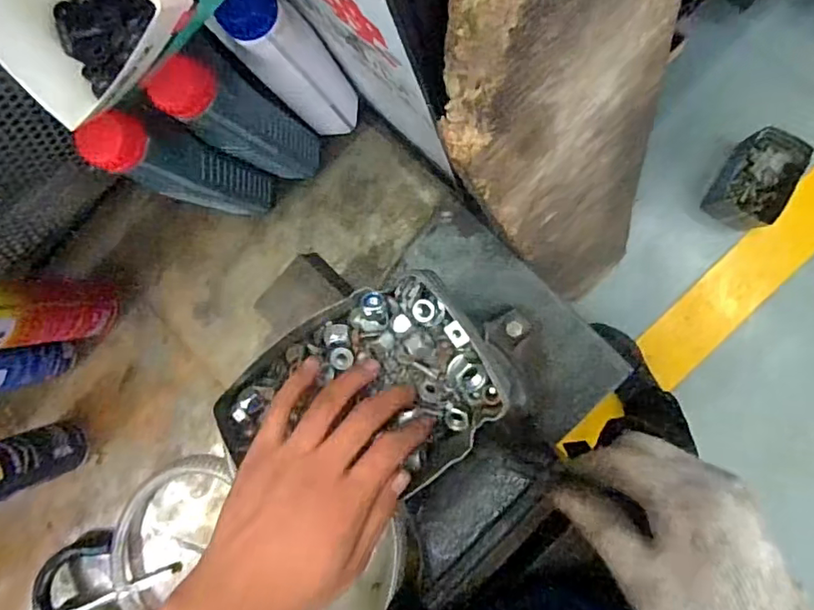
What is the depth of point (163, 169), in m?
0.51
